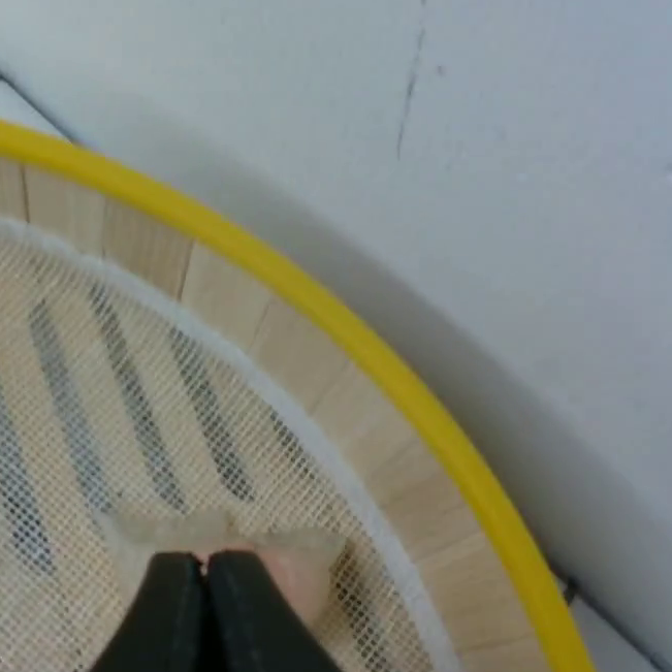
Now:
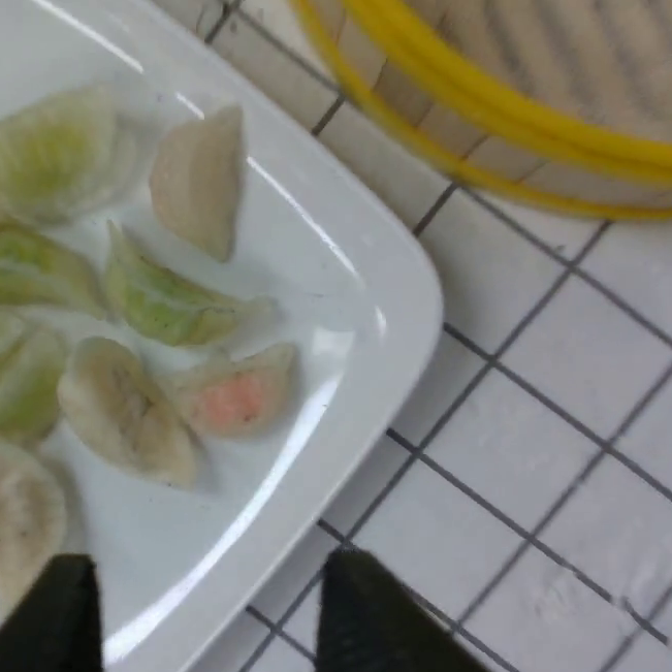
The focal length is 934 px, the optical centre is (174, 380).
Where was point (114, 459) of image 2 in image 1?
out of view
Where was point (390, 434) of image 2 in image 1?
out of view
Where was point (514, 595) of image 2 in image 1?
out of view
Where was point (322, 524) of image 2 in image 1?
out of view
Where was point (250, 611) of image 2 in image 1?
out of view
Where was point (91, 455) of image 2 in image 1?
out of view
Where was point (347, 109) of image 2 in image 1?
out of view
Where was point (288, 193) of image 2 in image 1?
out of view
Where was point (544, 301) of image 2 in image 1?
out of view
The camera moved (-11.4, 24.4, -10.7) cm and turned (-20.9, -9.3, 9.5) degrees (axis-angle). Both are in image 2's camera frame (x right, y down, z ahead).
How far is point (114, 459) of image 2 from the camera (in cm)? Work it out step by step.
Match in image 1: out of view, so can't triangulate
Depth by eye ≈ 33.1 cm
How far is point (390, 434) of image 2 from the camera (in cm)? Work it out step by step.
Match in image 1: out of view, so can't triangulate
Depth by eye ≈ 33.4 cm
